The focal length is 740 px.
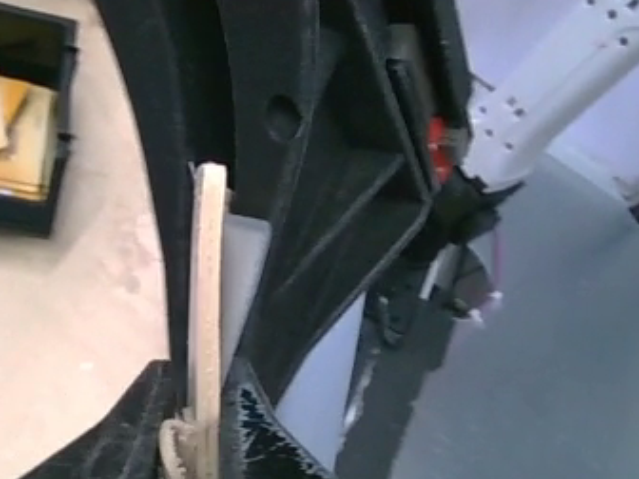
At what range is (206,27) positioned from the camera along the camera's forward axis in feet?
0.530

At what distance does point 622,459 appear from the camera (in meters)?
0.720

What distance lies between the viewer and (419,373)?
26.05 inches

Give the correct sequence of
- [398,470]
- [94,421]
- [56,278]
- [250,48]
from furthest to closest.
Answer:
[398,470] → [56,278] → [94,421] → [250,48]

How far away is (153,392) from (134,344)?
1.504 ft

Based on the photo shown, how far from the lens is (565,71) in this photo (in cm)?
51.9

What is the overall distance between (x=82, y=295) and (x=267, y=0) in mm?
467

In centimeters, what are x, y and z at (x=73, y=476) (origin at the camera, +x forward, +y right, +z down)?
(8.3, -2.9, 2.8)

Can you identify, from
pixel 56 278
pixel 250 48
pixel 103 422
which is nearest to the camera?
pixel 103 422

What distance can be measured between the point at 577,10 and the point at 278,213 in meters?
0.418

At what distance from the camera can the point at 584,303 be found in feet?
2.648

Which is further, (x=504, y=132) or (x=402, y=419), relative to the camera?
(x=402, y=419)

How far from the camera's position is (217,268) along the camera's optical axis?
0.134 metres

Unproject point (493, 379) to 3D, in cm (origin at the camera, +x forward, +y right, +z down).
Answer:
(69.7, 15.8, 12.9)

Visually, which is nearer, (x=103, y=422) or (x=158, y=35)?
(x=103, y=422)

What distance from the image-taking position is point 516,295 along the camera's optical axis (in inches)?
30.22

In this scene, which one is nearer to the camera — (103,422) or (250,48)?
(103,422)

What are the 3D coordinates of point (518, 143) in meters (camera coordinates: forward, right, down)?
(0.567, 0.146, -0.071)

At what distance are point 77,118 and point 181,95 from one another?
0.522m

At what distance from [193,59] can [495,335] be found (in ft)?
2.010

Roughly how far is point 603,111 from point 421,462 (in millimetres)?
499

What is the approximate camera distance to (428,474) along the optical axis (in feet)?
2.016

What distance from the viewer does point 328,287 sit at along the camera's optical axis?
0.613 ft
